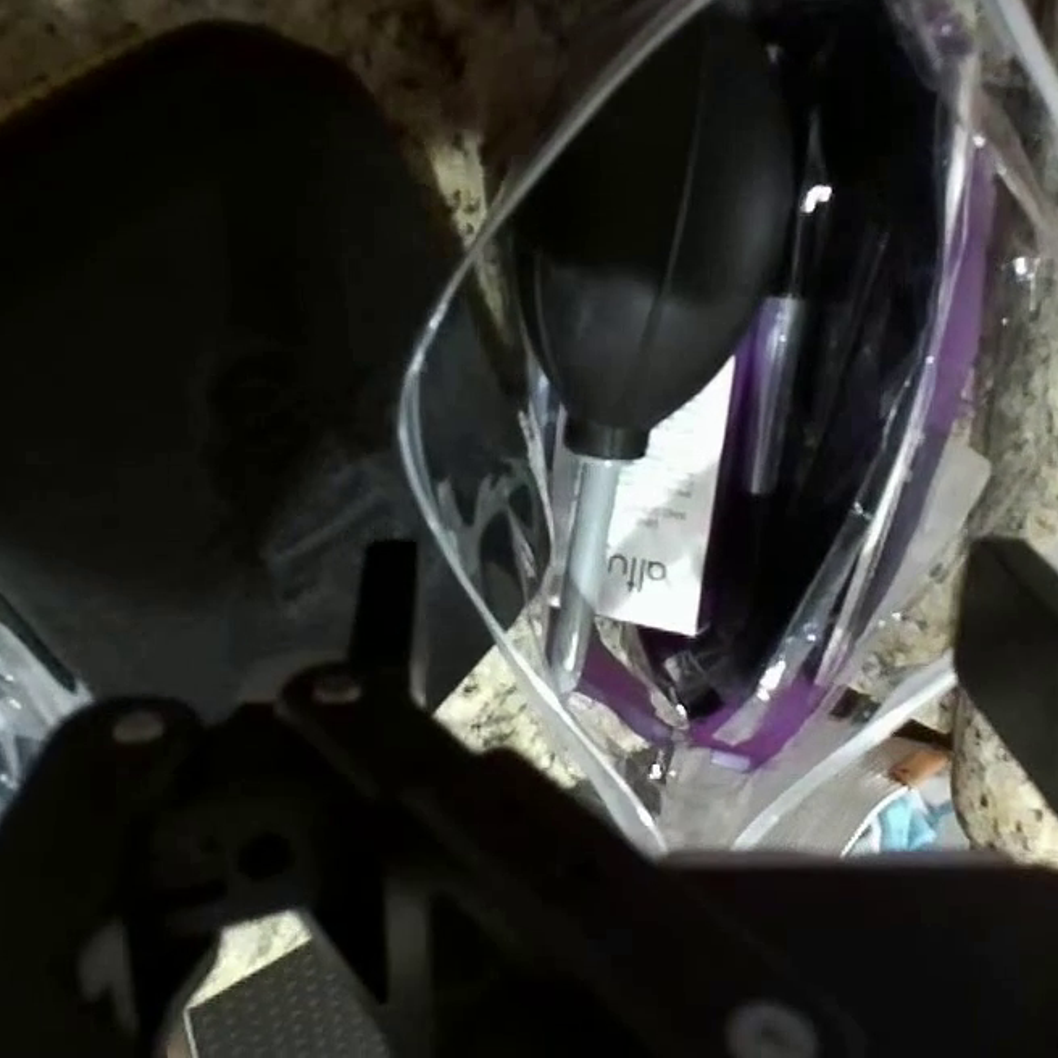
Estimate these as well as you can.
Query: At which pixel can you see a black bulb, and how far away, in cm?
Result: (665,237), 21.7 cm
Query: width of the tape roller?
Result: not found
